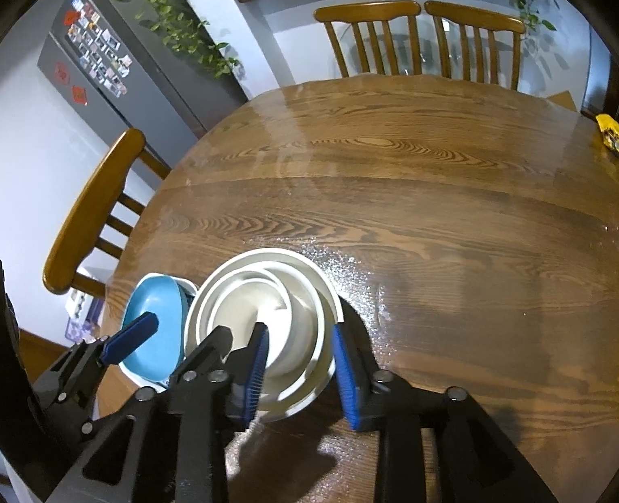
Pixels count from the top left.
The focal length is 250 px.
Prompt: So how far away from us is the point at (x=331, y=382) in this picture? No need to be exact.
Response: 8 in

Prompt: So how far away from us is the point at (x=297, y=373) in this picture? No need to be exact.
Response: 6 in

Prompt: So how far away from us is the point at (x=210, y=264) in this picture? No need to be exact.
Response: 12 in

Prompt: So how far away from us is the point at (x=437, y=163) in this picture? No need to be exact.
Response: 11 in

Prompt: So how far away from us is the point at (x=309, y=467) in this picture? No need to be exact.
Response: 6 in

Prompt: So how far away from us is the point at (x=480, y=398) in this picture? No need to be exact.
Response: 6 in

